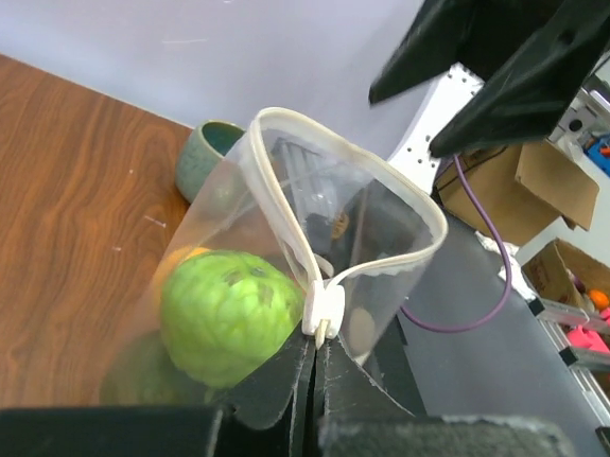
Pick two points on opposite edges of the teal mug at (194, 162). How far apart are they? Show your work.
Actual size: about 10.0 cm
Edges: (177, 186), (225, 122)
Size in pixels = sqrt((225 - 177)^2 + (186 - 122)^2) = 80 px
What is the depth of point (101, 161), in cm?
46.5
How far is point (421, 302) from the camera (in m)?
0.62
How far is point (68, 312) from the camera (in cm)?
33.1
